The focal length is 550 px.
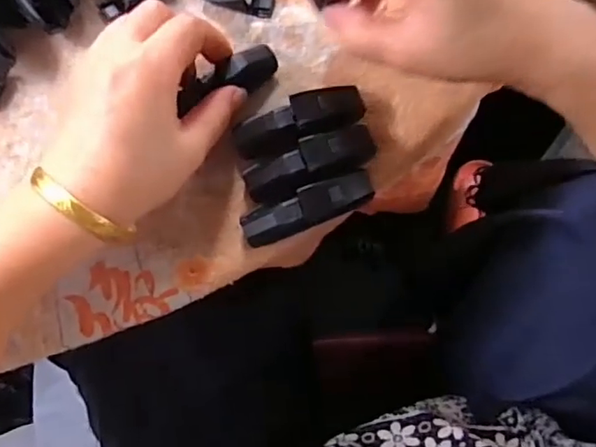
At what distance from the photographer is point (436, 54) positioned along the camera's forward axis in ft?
0.827

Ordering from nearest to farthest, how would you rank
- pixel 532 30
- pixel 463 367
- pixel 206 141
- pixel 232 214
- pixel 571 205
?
pixel 532 30 < pixel 206 141 < pixel 232 214 < pixel 571 205 < pixel 463 367

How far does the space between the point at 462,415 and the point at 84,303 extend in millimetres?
264

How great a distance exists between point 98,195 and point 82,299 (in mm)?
82

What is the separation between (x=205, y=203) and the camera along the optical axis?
0.307 metres

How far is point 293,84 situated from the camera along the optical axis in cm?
31.9

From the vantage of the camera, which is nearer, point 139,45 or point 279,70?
point 139,45

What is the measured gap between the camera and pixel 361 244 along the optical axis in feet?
3.343

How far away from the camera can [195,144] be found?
269mm

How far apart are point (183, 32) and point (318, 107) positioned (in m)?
0.080

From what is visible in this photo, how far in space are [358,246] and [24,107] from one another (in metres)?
0.771

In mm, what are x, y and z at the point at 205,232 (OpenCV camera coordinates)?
(-51, 5, 305)

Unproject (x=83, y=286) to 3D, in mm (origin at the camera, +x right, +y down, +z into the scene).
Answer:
(-117, 35, 297)

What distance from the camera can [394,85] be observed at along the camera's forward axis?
1.051 ft

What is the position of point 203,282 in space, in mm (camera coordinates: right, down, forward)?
(-52, 32, 301)

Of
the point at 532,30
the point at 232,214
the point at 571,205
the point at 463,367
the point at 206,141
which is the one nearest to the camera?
the point at 532,30

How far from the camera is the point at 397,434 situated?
1.178 ft

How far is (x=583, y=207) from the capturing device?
1.182 feet

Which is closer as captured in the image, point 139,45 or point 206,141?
point 139,45

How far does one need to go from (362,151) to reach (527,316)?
0.197 meters

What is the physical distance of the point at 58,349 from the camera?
29.4 centimetres

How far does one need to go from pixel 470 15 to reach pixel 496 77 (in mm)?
32

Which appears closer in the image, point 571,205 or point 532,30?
point 532,30
